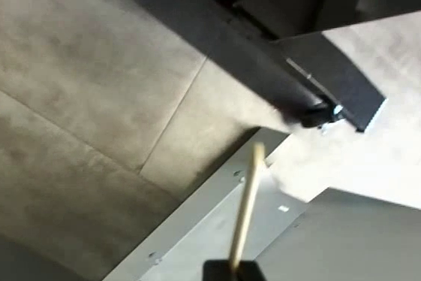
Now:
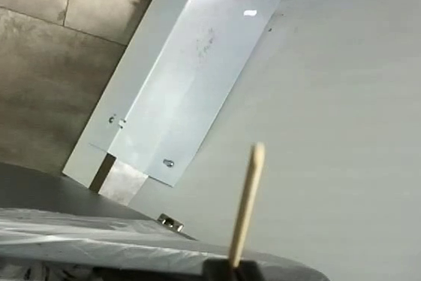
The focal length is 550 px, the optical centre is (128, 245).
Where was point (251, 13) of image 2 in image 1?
[284, 209]
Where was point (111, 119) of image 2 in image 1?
[151, 255]
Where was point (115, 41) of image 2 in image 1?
[174, 197]
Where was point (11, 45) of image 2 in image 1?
[94, 177]
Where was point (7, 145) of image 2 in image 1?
[65, 249]
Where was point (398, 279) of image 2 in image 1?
out of view
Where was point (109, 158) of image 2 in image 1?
out of view
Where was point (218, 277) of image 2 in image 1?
on the gripper
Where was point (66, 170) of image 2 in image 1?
out of view
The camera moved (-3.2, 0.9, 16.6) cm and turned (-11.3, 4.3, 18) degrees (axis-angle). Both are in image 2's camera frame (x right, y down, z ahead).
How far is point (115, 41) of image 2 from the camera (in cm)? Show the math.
Same point in image 1: (174, 197)
Lens distortion: small
Corrected for the turn = (174, 197) rotated by (11.3, -4.3, -18) degrees = (99, 80)
Parallax in y = 80 − 41 = 39 px
Pixels from centre = 80 − 245 = -165 px
Depth = (focal length × move down − pixels from centre × move ahead) / parallax = (550 × 0.9 − (-165) × 16.6) / 39 = (495 − (-2739)) / 39 = 3234 / 39 = 82.9 cm
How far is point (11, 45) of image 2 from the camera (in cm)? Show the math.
Same point in image 1: (94, 177)
Lens distortion: small
Corrected for the turn = (94, 177) rotated by (11.3, -4.3, -18) degrees = (12, 85)
Parallax in y = 85 − 45 = 40 px
Pixels from centre = 85 − 245 = -160 px
Depth = (focal length × move down − pixels from centre × move ahead) / parallax = (550 × 0.9 − (-160) × 16.6) / 40 = (495 − (-2656)) / 40 = 3151 / 40 = 78.8 cm
